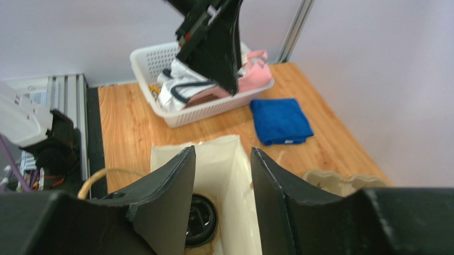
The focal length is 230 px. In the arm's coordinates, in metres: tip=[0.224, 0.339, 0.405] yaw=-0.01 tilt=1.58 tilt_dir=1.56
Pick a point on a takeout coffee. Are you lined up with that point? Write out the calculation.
Takeout coffee: pixel (200, 220)
Where the gripper would land if lowered straight down: below the image
Gap right in the image ~ 0.007 m
Gap up in the image ~ 0.050 m
Image right, in the arm's axes = (cos(yaw), sin(yaw)) = (cos(-0.01), sin(-0.01)) = (1.000, -0.010)
Image up, in the arm's axes = (-sin(yaw), cos(yaw)) = (0.010, 1.000)
Move = gap right * image right + gap up * image up = 0.007 * (1.000, -0.010) + 0.050 * (0.010, 1.000) = (0.007, 0.050) m
Goal = tip + move = (0.224, 0.339) + (0.007, 0.050) = (0.231, 0.389) m
Length of the move = sqrt(0.007**2 + 0.050**2) = 0.050 m
Lined up (within 0.02 m)? 0.050 >= 0.02, so no
